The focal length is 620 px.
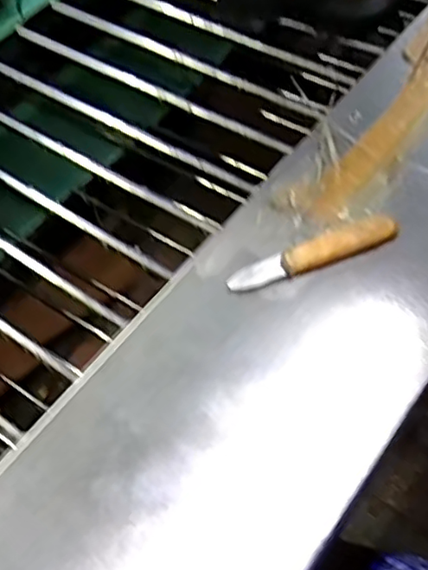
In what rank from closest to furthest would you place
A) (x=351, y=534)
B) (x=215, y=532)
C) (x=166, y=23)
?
(x=215, y=532), (x=166, y=23), (x=351, y=534)

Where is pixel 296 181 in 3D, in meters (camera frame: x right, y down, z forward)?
(0.081, -0.101, 0.628)

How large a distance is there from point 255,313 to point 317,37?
1.528 ft

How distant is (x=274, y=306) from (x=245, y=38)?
44.7 cm

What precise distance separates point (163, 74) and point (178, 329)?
0.468 m

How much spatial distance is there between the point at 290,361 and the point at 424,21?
1.490 feet

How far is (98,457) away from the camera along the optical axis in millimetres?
464

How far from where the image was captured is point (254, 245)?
584 millimetres

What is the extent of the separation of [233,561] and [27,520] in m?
0.152

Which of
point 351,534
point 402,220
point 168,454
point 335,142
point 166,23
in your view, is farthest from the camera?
point 351,534

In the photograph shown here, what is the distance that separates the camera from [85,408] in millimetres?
488

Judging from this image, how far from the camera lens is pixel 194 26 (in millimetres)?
875

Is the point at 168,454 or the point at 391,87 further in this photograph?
the point at 391,87

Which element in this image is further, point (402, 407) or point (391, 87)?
point (391, 87)

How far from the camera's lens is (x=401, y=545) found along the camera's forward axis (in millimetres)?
1066

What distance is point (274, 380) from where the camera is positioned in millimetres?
490

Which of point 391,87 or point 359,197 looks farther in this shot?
point 391,87

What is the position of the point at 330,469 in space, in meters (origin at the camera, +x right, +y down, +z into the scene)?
(0.086, 0.135, 0.441)

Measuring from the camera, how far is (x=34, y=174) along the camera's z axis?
1147 mm

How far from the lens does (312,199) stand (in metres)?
0.615

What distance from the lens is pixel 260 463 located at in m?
0.453

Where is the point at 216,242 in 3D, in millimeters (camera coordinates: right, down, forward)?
(3, -39, 593)

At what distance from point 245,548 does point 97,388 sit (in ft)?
0.576
